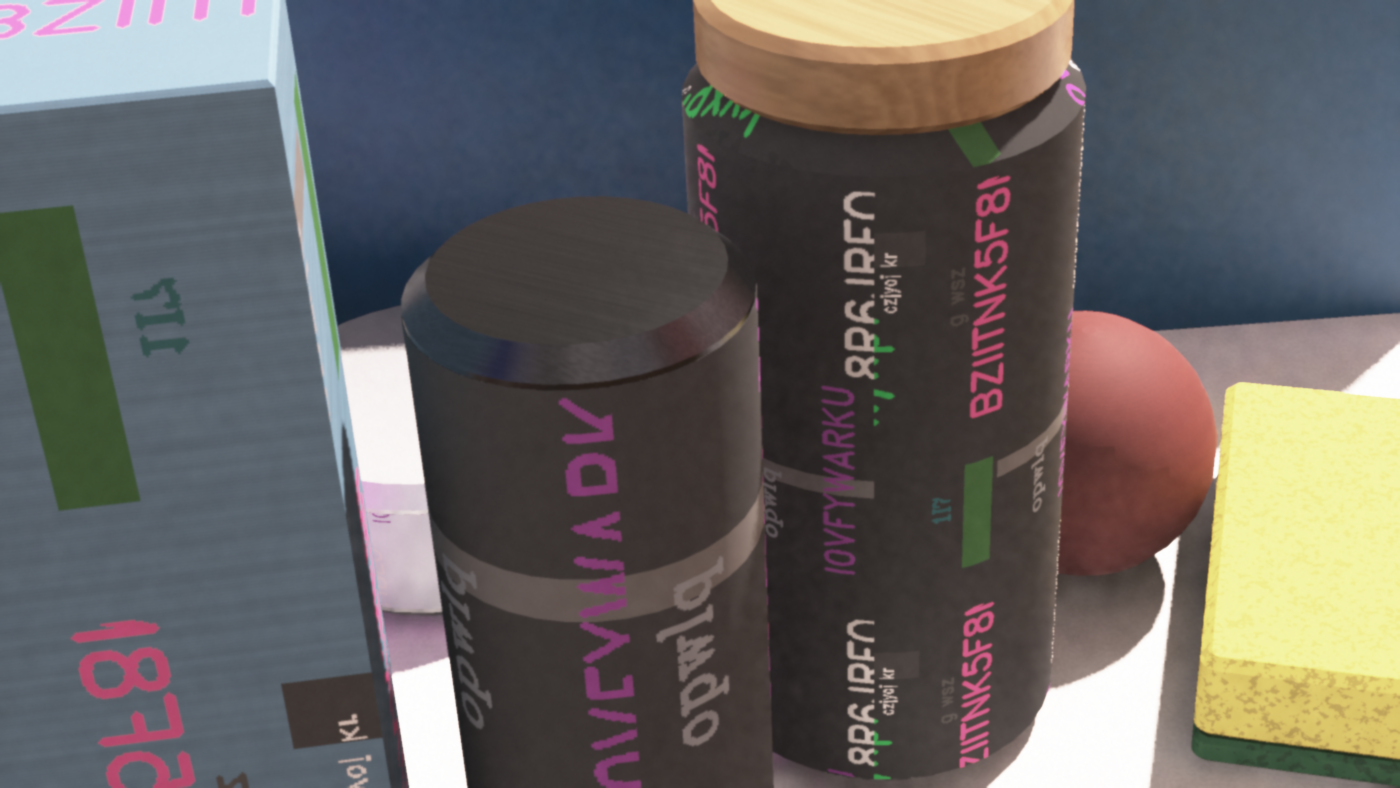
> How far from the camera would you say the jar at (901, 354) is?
352 mm
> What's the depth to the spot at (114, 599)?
306 mm
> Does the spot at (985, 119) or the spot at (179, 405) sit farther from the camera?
the spot at (985, 119)
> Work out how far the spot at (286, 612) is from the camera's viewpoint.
311 mm
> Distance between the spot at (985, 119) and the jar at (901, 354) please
42 mm
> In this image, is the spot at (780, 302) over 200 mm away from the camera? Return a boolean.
true
